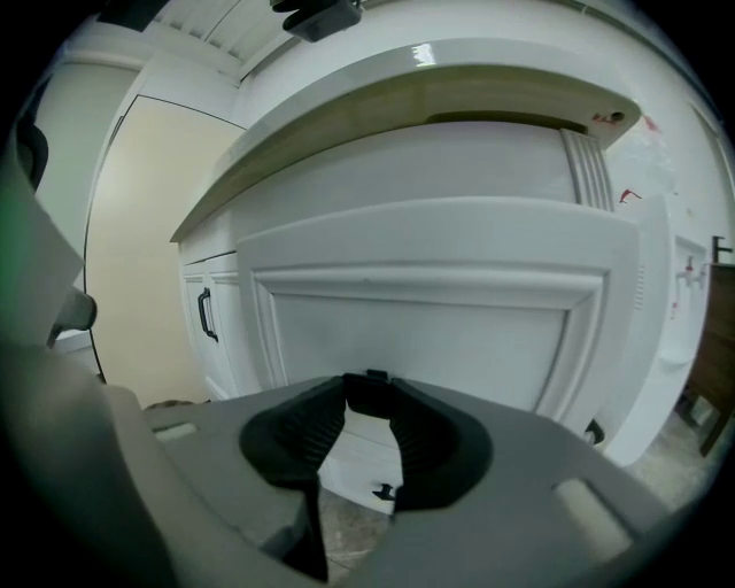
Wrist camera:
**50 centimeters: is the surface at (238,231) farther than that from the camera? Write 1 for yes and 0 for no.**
0

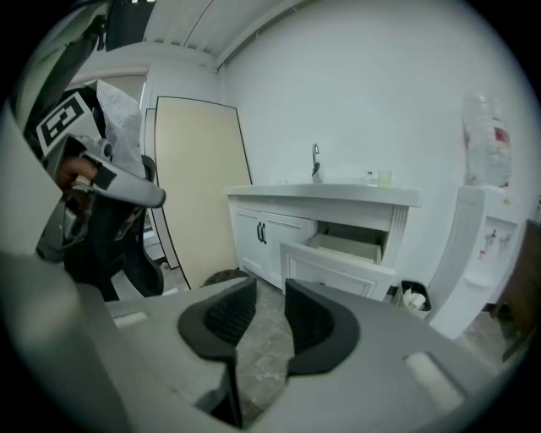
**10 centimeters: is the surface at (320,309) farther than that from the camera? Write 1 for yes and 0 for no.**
0

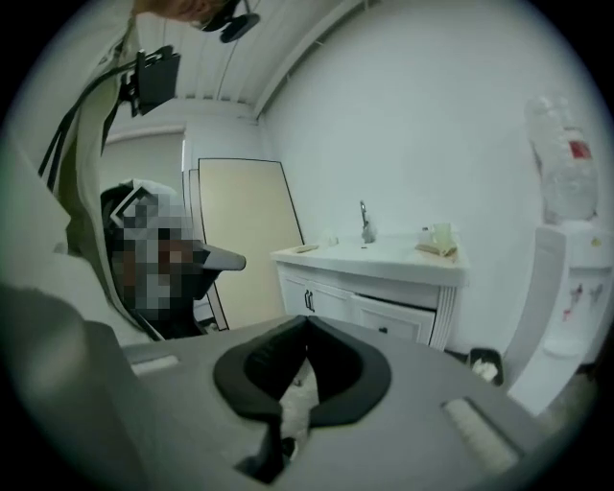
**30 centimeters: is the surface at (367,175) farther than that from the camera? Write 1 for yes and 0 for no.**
1

